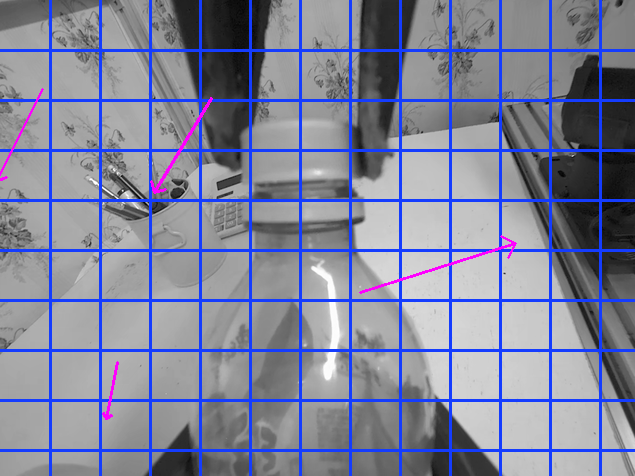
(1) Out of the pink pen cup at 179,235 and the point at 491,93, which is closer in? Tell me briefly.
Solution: The pink pen cup at 179,235 is the nearer one.
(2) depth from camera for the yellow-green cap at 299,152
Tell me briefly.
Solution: 6.6 centimetres or so.
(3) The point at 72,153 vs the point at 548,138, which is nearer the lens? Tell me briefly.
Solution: The point at 548,138 is the nearer one.
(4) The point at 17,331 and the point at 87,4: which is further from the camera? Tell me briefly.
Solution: The point at 87,4 is the more distant one.
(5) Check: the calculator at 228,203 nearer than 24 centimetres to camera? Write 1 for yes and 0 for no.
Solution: 0
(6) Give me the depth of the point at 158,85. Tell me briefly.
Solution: The camera is 72.9 centimetres from the point at 158,85.
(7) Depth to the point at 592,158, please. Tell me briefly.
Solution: The camera is 30.3 centimetres from the point at 592,158.
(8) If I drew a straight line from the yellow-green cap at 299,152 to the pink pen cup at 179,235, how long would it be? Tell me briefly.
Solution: Best guess: 36.6 centimetres.
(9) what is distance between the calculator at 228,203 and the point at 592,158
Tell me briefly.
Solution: 50.9 centimetres or so.
